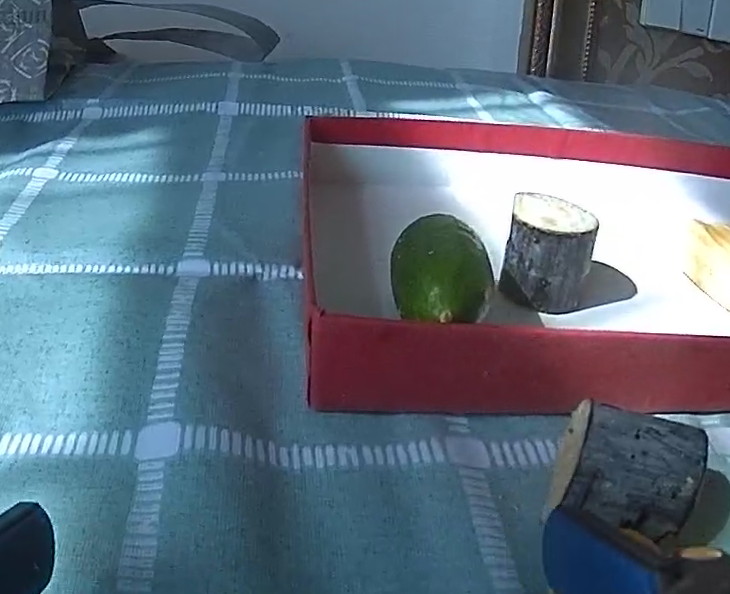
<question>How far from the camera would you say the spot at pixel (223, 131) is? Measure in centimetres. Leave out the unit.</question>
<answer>44.0</answer>
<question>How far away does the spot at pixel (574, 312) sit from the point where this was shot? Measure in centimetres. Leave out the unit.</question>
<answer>27.8</answer>
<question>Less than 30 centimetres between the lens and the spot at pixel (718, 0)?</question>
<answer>no</answer>
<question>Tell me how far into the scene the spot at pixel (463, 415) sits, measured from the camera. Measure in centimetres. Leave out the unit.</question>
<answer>22.6</answer>
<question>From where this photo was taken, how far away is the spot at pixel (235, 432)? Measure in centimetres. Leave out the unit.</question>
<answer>20.6</answer>
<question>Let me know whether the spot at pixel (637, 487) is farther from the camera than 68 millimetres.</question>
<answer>yes</answer>
